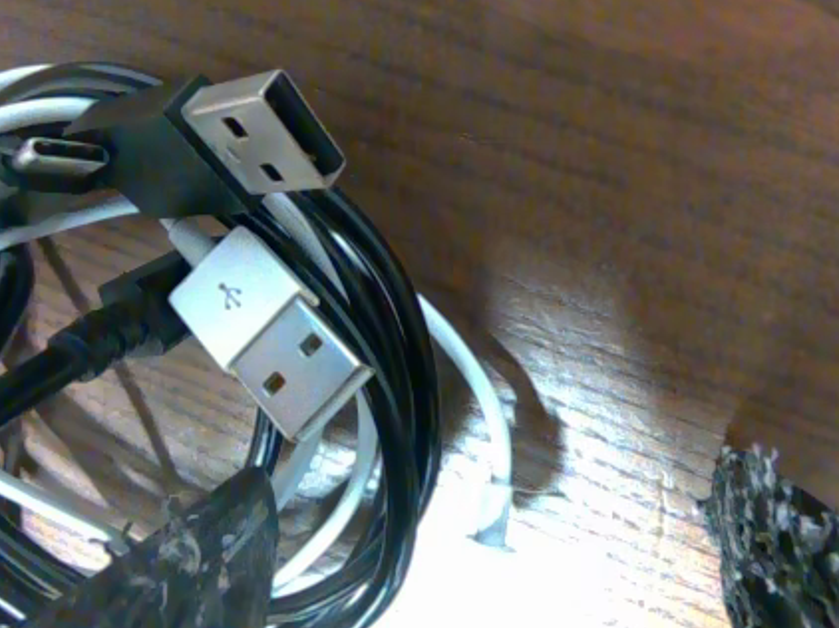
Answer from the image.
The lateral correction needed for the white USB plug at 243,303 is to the left.
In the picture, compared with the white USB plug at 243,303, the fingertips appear lower.
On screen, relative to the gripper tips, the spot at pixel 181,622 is lower.
